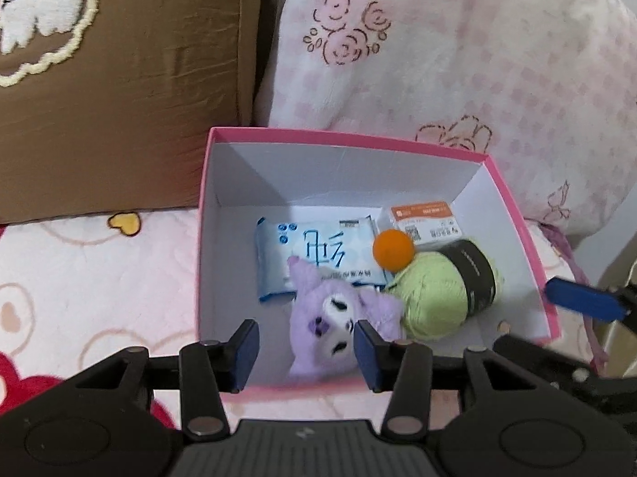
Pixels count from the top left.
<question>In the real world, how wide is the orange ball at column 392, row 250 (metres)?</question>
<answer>Approximately 0.04 metres.</answer>
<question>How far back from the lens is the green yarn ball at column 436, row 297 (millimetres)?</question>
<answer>Roughly 271 millimetres.</answer>
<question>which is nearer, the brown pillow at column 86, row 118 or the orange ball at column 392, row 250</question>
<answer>The brown pillow is nearer the lens.</answer>
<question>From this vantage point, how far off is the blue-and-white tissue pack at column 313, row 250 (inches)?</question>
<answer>13 inches from the camera.</answer>
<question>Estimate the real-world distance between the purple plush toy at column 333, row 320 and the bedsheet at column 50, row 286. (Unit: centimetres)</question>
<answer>The distance is about 28 centimetres.</answer>
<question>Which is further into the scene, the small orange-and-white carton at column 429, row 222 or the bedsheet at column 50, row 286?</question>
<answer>It would be the small orange-and-white carton.</answer>
